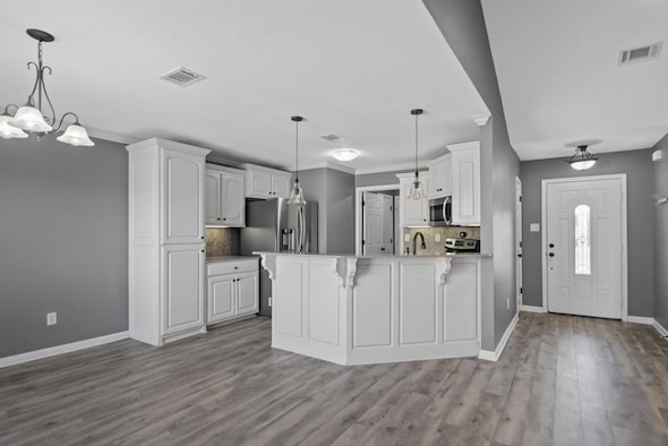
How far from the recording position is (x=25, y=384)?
3.07 meters

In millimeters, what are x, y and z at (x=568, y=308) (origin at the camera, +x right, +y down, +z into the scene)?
(3601, 1312, 5667)

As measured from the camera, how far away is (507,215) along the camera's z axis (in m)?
4.64

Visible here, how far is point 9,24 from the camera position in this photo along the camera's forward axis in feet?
6.81

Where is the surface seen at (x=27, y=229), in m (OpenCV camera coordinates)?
(-2.98, 0.06, 3.62)

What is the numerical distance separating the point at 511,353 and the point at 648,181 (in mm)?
3452

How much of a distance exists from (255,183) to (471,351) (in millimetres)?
3740

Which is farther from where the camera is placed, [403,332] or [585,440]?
[403,332]

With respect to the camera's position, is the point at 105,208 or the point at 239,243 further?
the point at 239,243

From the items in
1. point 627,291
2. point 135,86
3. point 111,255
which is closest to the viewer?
point 135,86

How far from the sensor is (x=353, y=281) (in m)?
3.55

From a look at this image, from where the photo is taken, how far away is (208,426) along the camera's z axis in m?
2.38

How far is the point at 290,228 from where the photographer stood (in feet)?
18.2

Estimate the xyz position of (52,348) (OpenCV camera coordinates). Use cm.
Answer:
(-286, 127, 377)

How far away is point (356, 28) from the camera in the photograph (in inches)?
83.0

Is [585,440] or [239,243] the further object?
[239,243]

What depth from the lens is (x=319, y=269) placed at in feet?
12.2

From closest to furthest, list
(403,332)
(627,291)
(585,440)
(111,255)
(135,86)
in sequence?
(585,440) < (135,86) < (403,332) < (111,255) < (627,291)

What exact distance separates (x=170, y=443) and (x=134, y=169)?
3.27 meters

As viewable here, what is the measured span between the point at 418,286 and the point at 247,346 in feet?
6.49

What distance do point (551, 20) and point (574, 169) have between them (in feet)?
10.1

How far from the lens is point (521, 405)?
268cm

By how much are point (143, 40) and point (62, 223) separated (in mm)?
2575
